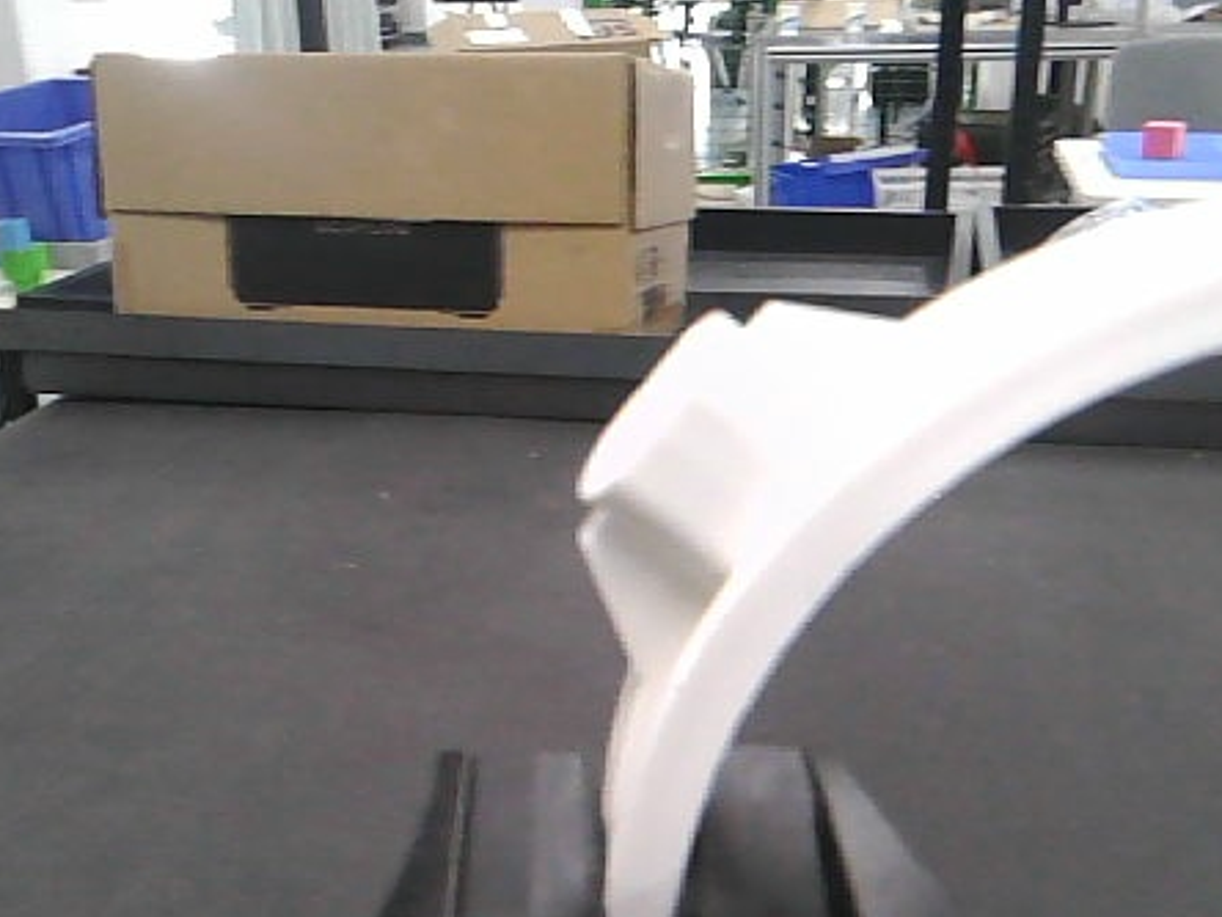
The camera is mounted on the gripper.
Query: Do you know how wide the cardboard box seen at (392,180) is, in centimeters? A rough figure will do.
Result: about 21 cm
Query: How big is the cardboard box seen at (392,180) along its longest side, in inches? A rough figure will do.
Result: about 19 in
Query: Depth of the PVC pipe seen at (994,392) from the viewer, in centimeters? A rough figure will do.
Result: about 8 cm
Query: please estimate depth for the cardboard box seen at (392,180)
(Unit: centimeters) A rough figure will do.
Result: about 108 cm
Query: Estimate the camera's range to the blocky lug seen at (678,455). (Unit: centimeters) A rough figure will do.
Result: about 9 cm
